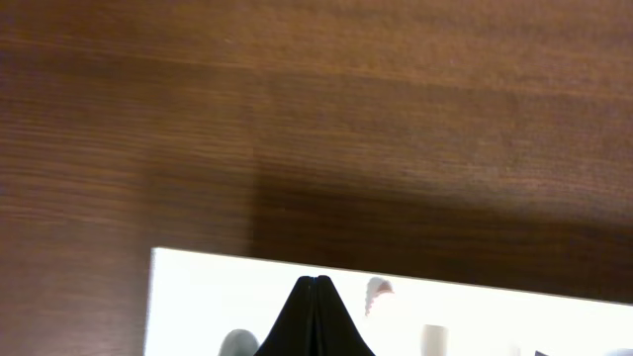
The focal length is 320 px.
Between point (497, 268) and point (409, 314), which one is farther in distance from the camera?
point (497, 268)

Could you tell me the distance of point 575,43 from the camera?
191mm

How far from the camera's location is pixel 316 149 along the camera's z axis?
0.637 feet

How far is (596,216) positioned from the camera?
7.63 inches

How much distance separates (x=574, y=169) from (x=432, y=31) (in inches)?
4.74

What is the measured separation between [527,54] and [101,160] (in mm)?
267

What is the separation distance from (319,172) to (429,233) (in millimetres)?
77

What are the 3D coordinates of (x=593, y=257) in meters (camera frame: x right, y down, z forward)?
(0.169, 0.048, 0.195)

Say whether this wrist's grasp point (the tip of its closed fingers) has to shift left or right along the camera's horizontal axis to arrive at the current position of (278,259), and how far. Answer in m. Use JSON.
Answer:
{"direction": "left", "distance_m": 0.023}

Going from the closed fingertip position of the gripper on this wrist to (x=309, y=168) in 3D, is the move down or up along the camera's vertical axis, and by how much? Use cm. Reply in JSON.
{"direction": "up", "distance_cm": 4.0}

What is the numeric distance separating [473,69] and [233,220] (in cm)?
17.1

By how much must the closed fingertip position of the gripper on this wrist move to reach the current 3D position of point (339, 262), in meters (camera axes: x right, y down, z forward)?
(0.014, 0.018, 0.101)

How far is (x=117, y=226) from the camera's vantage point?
0.197 meters

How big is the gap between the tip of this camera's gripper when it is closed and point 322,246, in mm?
101

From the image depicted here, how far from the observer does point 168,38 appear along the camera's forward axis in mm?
194

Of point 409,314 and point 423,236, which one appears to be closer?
point 409,314

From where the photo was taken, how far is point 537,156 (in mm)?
193

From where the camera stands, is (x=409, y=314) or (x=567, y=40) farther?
(x=567, y=40)

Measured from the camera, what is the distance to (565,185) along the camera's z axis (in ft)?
0.635

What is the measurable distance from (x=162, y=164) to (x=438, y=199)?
0.169 meters

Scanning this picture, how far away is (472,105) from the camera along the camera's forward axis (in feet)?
0.633

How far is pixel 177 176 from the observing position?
19.5cm

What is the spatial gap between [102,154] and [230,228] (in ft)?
0.300

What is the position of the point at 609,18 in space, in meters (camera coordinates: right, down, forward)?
(0.175, -0.096, 0.191)

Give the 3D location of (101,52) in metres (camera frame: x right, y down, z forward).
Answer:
(-0.132, -0.077, 0.194)
